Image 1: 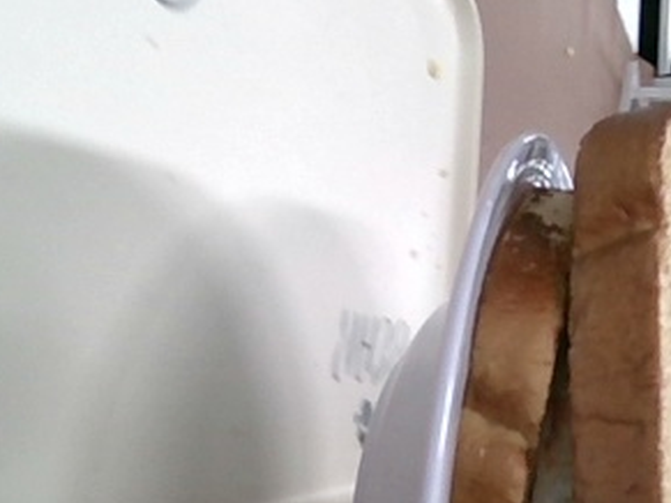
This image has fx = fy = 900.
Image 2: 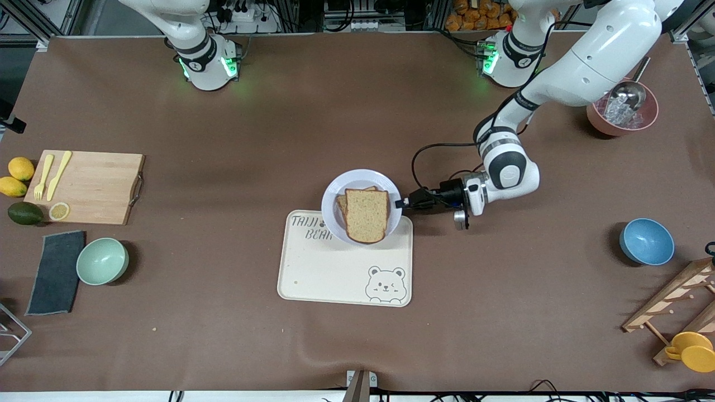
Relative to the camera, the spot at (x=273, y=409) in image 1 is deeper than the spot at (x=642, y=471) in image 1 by 15.4 centimetres.
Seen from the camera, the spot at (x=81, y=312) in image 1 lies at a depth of 22.9 centimetres.
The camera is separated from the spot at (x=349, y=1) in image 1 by 37.3 centimetres.
